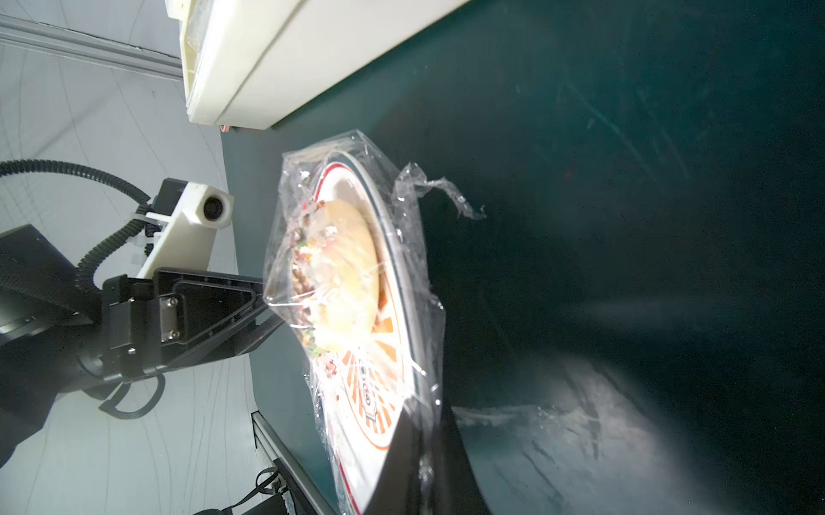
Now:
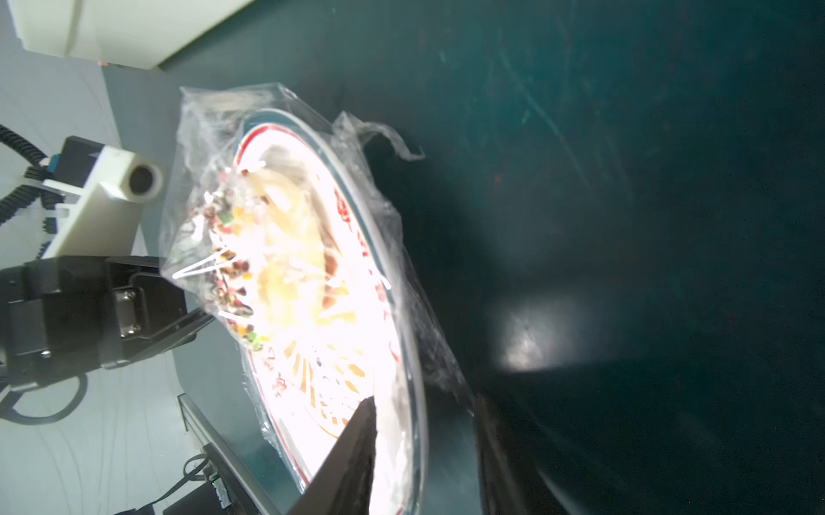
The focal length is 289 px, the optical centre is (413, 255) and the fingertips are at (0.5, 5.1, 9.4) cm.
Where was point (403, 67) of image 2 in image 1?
[484, 101]
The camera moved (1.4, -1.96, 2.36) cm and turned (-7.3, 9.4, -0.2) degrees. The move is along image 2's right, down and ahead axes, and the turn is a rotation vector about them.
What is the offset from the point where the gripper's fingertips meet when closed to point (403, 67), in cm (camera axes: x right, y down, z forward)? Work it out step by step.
Same point in image 1: (484, 101)
Lens distortion: small
Corrected for the turn = (484, 101) rotated by (7.3, -9.4, 0.2) degrees = (439, 55)
Parallax in x = 439 − 403 = 36 px
Pixels from centre = 439 − 413 = 26 px
Depth = (focal length × move right − pixels from centre × move ahead) / parallax = (289 × 1.4 − 26 × 2.36) / 36 = (404.6 − 61.36) / 36 = 343.24 / 36 = 9.5 cm
Right of the camera ≈ -0.3 cm
Down from the camera ≈ -5.8 cm
Offset = (right, down, depth) − fingertips = (-0.3, -5.8, 9.5) − (0.5, 5.1, 9.4) = (-0.8, -10.9, 0.1) cm
Between the fingers? no
